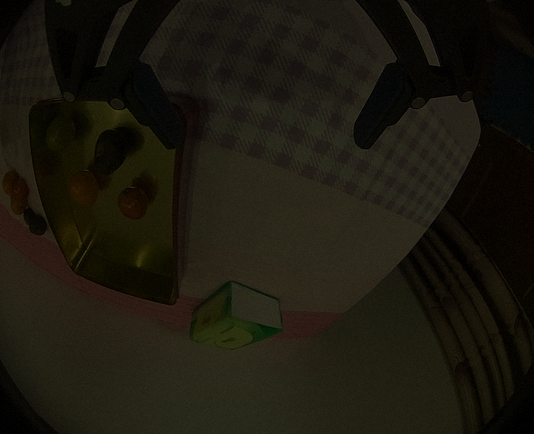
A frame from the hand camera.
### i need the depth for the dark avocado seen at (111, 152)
0.130m

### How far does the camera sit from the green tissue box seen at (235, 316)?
0.236m

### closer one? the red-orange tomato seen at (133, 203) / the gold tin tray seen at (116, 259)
the red-orange tomato

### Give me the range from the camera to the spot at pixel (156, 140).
0.158m

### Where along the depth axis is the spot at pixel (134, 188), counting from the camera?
0.166m

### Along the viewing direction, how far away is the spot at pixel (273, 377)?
0.345m

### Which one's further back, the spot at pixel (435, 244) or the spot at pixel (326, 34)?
the spot at pixel (435, 244)

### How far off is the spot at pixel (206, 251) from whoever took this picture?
0.240m

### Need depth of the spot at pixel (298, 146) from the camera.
0.175m

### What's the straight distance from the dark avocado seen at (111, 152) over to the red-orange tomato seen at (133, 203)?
0.053m

